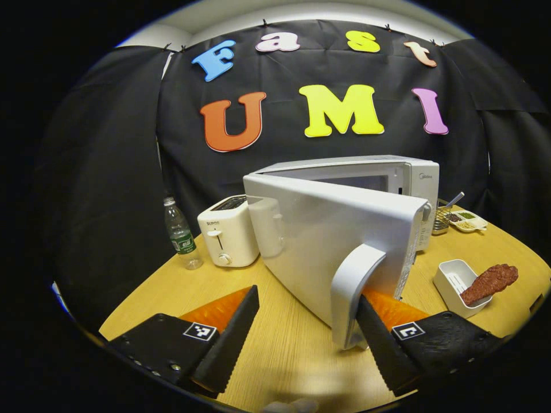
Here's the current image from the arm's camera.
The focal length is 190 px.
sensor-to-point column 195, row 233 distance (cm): 84.3
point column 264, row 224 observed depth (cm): 30.6
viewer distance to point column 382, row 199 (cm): 10.7
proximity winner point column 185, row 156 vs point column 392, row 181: point column 392, row 181
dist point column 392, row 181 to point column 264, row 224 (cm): 26.5
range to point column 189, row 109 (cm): 67.0
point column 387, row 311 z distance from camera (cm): 8.0
